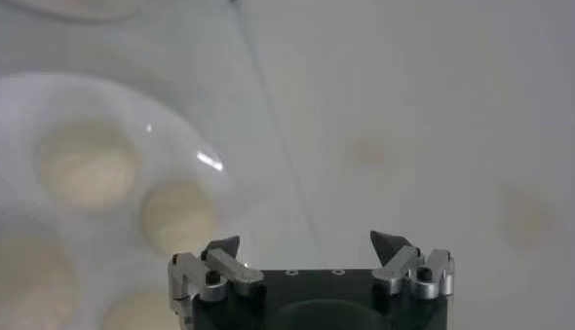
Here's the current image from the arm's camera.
I want to know how far the spot at pixel (294, 248) is from the camera. Use mm. Number only.
Answer: 520
I want to know how far the spot at pixel (149, 146) is from the camera. Use mm. Number only.
Answer: 351
I want to know how far the spot at pixel (98, 26) is from the camera. Use mm. Number only.
Answer: 359
I want to know how far the spot at pixel (440, 136) is from the camera. Use mm. Number only.
Answer: 468
I want to know how far the spot at pixel (120, 231) is from the camera. Use mm. Number only.
Answer: 305
I want to know how far the spot at pixel (380, 175) is from the camera. Use mm. Number only.
Answer: 518
Range to the spot at pixel (566, 238)? Use mm. Number only.
Answer: 407
What's the as-the-crow-flies distance from the spot at pixel (98, 26) to the spot at pixel (566, 238)? Use mm. Number only.
Answer: 628
